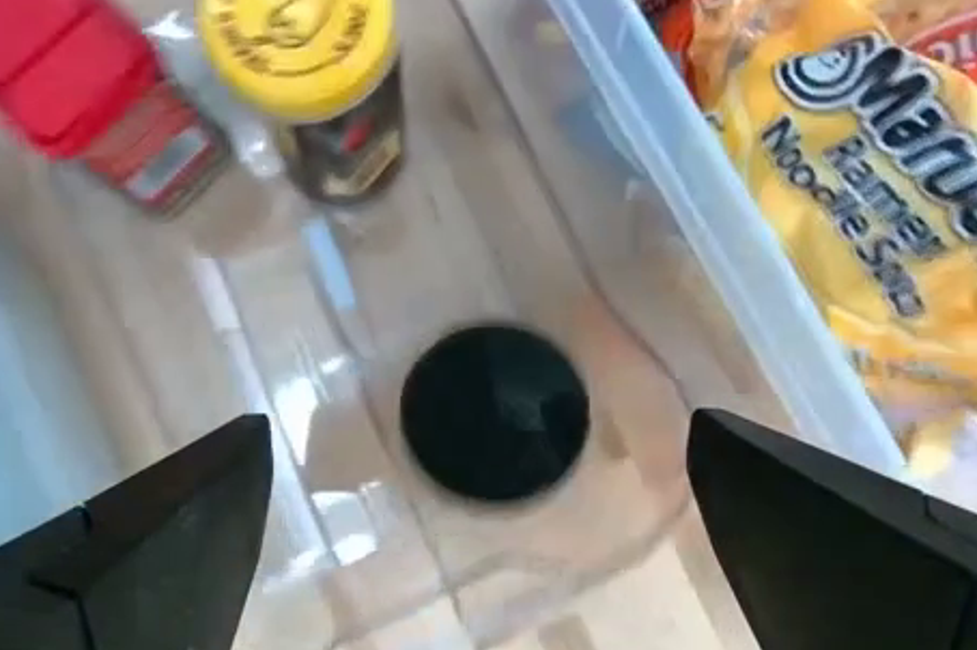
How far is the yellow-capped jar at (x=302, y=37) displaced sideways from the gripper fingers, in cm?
Left 4.2cm.
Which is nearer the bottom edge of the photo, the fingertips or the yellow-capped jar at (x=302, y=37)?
The fingertips.
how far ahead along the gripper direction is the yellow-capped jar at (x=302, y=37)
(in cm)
8.8cm.
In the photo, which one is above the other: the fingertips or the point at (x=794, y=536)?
The fingertips.
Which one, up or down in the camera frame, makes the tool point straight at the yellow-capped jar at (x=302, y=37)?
Up.
